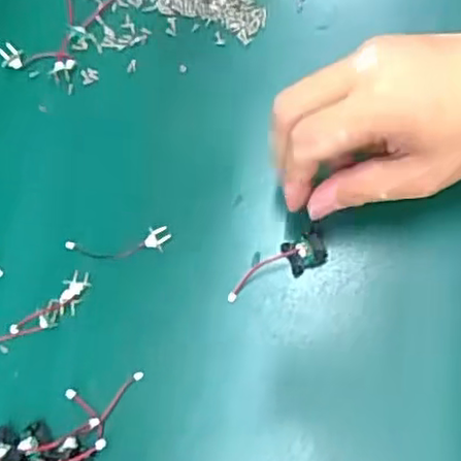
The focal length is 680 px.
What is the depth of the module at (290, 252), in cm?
41.5
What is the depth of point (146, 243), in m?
0.42
